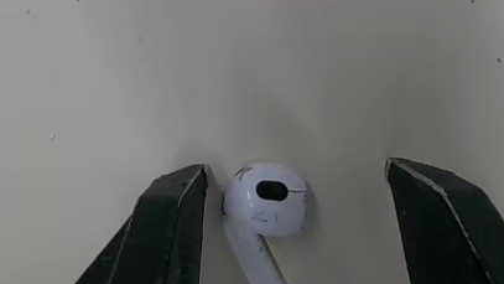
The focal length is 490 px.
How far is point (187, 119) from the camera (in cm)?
10.4
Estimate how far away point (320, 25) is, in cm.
10.4
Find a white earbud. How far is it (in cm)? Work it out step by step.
Pixel: (264, 202)
Opposite edges: (225, 233), (295, 233)
Apparent size = 295 - 225 = 70 px
True size ≈ 1.4 cm
Depth = focal length · true size / apparent size = 490 · 1.4 / 70 = 9.8 cm
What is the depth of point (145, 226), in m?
0.07
